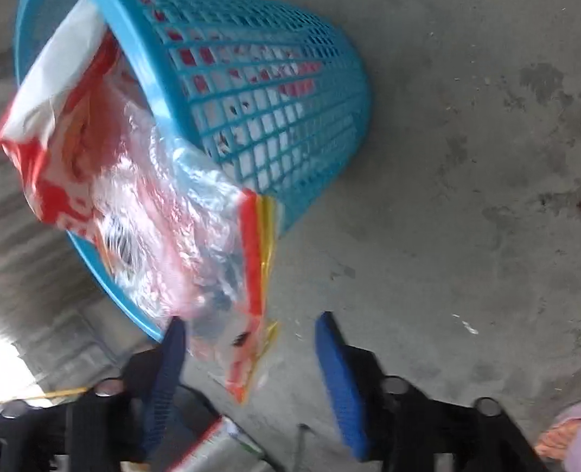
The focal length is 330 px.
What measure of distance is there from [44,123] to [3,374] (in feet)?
5.78

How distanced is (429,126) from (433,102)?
20mm

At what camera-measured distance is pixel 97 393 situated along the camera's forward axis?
2.55 inches

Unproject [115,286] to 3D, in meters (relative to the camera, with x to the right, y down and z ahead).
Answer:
(-0.144, 0.042, 0.247)

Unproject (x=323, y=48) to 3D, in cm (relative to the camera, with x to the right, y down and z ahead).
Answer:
(2.4, -12.2, 19.4)

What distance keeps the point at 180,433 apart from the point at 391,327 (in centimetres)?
103.1

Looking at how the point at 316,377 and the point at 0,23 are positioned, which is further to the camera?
the point at 316,377

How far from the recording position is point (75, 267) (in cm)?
104.3

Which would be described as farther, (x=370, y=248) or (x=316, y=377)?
(x=316, y=377)

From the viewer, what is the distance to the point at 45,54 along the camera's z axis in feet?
0.34

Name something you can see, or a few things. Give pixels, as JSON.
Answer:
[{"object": "blue mesh basket", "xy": [268, 101]}, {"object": "clear-and-red plastic wrapper", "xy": [165, 209]}]

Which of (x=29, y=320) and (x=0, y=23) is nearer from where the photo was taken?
(x=0, y=23)

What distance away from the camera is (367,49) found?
0.24m

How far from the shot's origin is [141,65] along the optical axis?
7.9 cm

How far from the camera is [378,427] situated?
70 mm

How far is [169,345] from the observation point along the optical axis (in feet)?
0.31

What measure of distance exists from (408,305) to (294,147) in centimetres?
25.3

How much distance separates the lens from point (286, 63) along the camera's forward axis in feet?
0.49
